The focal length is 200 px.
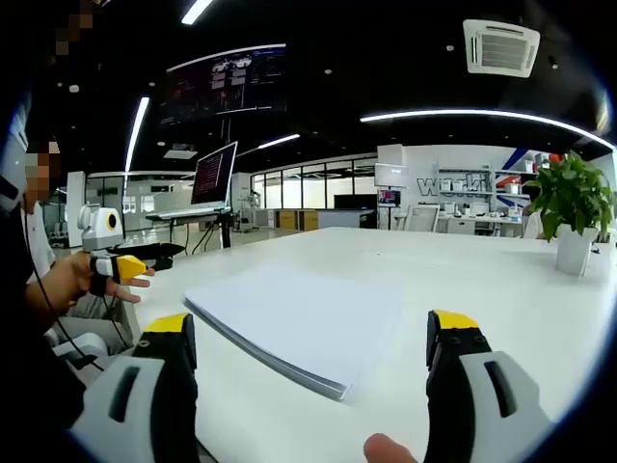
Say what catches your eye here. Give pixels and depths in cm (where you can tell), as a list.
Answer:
- potted plant [571, 207]
- stand [225, 230]: 80.6 cm

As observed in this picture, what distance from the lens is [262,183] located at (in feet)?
19.529

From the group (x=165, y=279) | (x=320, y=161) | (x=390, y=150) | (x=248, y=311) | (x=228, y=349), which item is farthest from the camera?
(x=320, y=161)

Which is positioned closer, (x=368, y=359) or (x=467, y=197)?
(x=368, y=359)

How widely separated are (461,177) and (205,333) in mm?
5496

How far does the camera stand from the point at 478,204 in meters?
3.387

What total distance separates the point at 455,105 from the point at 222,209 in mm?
3951

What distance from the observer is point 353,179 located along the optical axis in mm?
5637

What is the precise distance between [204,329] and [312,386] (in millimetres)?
162

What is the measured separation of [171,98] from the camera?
61.3 cm

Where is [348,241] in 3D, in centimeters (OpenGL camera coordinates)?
(16.2, -5.3, -82.5)

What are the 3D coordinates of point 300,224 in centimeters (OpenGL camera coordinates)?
(-25.2, 12.5, -580.7)

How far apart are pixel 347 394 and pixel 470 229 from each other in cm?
279.2

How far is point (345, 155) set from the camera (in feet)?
18.239

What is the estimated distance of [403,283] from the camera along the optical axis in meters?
0.359

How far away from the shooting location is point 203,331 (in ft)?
0.699

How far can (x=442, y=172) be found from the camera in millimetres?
4150

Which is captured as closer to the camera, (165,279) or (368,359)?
(368,359)
